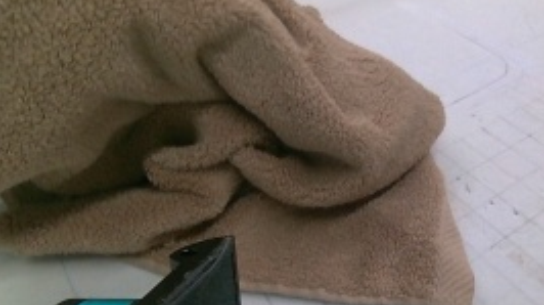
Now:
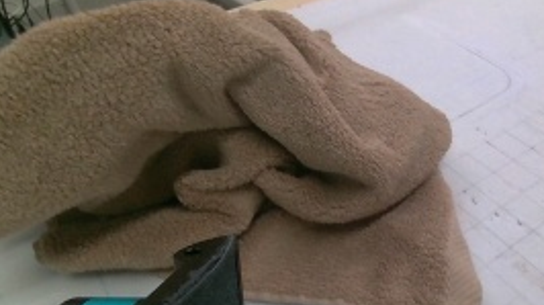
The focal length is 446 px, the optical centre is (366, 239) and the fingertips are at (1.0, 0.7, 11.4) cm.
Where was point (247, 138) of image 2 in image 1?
[223, 112]
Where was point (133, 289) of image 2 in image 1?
[98, 275]
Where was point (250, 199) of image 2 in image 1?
[226, 179]
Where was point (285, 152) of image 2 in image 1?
[264, 128]
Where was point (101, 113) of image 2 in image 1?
[53, 74]
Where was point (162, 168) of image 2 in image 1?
[131, 144]
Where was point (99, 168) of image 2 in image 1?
[52, 137]
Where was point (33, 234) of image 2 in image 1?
out of view
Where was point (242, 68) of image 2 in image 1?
[215, 32]
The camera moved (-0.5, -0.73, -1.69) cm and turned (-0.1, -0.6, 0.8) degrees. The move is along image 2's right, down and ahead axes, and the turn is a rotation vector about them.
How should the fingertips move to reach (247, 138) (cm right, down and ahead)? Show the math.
In image 1: (223, 112)
Lens distortion: small
Without the rotation = (223, 112) rotated by (0.1, 0.6, -0.8) degrees = (226, 114)
Disparity in y = 114 − 138 = -24 px
Pixels from centre = 114 − 239 = -125 px
Depth = (focal length × move down − pixels from centre × move ahead) ÷ disparity = (446 × (-0.73) − (-125) × (-1.69)) ÷ (-24) = (-325.58 − 211.25) ÷ (-24) = -536.83 ÷ (-24) = 22.4 cm
Right of the camera = (x − centre x) × depth ÷ focal length = (247 − 366) × 22.4 ÷ 446 = -6.0 cm
Down from the camera = (y − centre y) × depth ÷ focal length = (138 − 239) × 22.4 ÷ 446 = -5.1 cm
From the fingertips = (right, down, depth) − fingertips = (-6.0, -5.1, 22.4) − (1.0, 0.7, 11.4) = (-7.0, -5.8, 11.0) cm
Between the fingers? no
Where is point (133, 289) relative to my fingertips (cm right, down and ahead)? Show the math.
In image 1: (98, 275)
Lens distortion: small
Without the rotation = (98, 275) rotated by (0.1, 0.6, -0.8) degrees = (105, 278)
Disparity in x = 105 − 133 = -28 px
Pixels from centre = 105 − 366 = -261 px
Depth = (focal length × move right − pixels from centre × move ahead) ÷ disparity = (446 × (-0.5) − (-261) × (-1.69)) ÷ (-28) = (-223 − 441.09) ÷ (-28) = -664.09 ÷ (-28) = 23.7 cm
Right of the camera = (x − centre x) × depth ÷ focal length = (133 − 366) × 23.7 ÷ 446 = -12.4 cm
Down from the camera = (y − centre y) × depth ÷ focal length = (289 − 239) × 23.7 ÷ 446 = 2.7 cm
From the fingertips = (right, down, depth) − fingertips = (-12.4, 2.7, 23.7) − (1.0, 0.7, 11.4) = (-13.4, 2.0, 12.3) cm
Between the fingers? no
